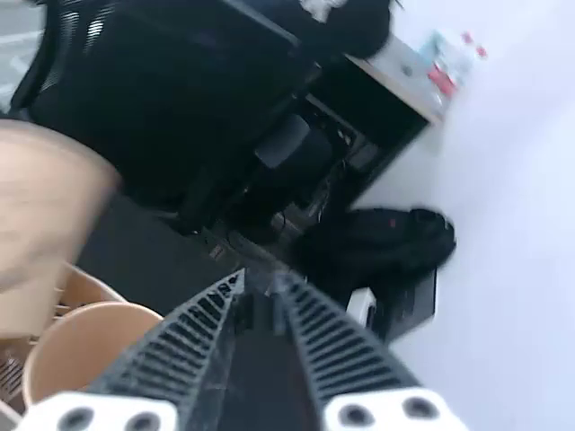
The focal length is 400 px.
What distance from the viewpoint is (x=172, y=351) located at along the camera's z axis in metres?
0.09

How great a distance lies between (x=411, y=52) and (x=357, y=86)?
28.0 cm

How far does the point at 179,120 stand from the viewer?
26.46 inches

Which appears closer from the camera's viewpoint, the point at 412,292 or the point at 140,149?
the point at 140,149

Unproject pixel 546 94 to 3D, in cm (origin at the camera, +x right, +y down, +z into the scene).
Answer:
(65.3, -31.7, 106.1)

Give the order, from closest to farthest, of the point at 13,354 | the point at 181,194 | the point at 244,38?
the point at 13,354 → the point at 244,38 → the point at 181,194

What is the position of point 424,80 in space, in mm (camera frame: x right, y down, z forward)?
(405, -430, 1288)

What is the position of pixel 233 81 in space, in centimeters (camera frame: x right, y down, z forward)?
(-9.6, -20.4, 61.3)

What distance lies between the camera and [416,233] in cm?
123.4

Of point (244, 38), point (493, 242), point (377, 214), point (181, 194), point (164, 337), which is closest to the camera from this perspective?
point (164, 337)

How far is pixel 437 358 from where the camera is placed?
1010mm

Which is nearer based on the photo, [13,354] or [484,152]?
[13,354]

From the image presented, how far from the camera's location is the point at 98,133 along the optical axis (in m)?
0.72

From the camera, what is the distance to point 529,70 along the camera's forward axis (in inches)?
44.99

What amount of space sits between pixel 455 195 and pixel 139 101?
91.8cm

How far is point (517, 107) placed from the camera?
1135mm

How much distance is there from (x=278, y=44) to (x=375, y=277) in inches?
33.25

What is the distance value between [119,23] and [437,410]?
0.68m

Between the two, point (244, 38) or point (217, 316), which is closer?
point (217, 316)

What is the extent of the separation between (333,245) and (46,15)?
0.94 meters

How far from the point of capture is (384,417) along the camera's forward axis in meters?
0.07

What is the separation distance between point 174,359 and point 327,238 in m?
1.25

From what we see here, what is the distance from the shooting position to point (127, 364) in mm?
87
